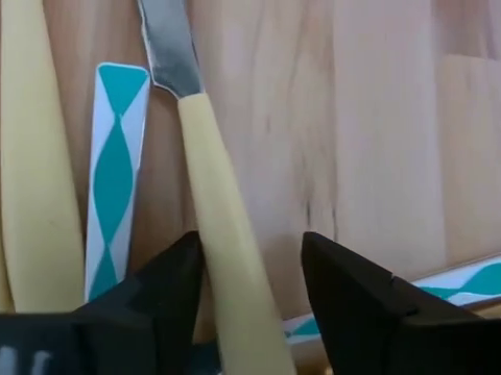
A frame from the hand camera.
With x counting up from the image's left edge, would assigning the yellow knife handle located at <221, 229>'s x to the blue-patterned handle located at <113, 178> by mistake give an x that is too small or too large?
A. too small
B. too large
B. too large
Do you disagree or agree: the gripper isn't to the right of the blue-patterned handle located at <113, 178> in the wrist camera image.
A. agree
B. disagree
B. disagree
